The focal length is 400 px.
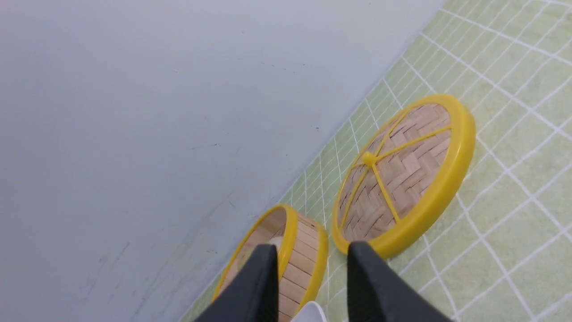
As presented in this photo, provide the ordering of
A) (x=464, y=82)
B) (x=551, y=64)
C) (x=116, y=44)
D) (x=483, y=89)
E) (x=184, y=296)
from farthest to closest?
(x=184, y=296) → (x=116, y=44) → (x=464, y=82) → (x=483, y=89) → (x=551, y=64)

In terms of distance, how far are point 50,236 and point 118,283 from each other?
196mm

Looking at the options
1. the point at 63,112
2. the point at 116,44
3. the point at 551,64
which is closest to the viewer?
the point at 551,64

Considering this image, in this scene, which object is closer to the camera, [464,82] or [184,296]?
[464,82]

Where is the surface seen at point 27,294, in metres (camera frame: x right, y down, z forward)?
(-0.676, 0.320, 1.028)

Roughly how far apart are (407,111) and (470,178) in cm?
16.8

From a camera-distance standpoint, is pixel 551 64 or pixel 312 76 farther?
pixel 312 76

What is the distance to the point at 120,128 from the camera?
0.823m

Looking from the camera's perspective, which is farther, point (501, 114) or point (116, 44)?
point (116, 44)

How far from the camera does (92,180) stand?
878 mm

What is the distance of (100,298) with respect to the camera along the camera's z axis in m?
1.050

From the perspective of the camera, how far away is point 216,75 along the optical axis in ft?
2.538

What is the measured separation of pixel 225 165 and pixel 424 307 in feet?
2.649

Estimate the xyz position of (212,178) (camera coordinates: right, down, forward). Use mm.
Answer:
(-180, 21, 883)

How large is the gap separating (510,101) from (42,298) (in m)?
1.138

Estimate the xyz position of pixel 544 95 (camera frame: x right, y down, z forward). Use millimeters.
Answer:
(222, -64, 361)

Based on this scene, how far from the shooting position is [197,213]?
0.928 m

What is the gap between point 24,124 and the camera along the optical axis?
0.814 metres

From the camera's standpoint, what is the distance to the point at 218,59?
75.9cm

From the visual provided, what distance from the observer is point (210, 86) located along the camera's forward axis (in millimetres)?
784

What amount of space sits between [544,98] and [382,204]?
18.1 cm

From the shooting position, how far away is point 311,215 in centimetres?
68.9

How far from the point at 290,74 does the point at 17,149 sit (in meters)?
0.585
